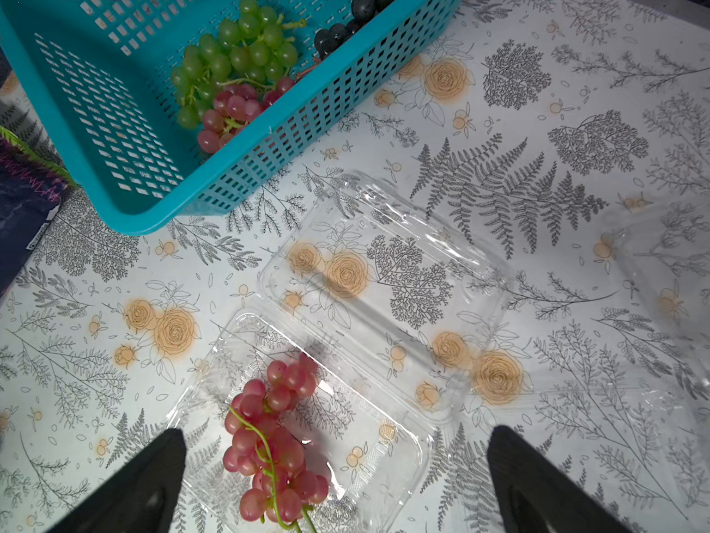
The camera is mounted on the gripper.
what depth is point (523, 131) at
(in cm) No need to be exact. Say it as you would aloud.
Twenty-nine centimetres
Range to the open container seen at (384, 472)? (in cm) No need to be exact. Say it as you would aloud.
Twenty-six centimetres
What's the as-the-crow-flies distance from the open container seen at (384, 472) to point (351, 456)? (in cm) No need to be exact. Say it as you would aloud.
Three centimetres
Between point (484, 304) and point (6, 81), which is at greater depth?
Point (6, 81)
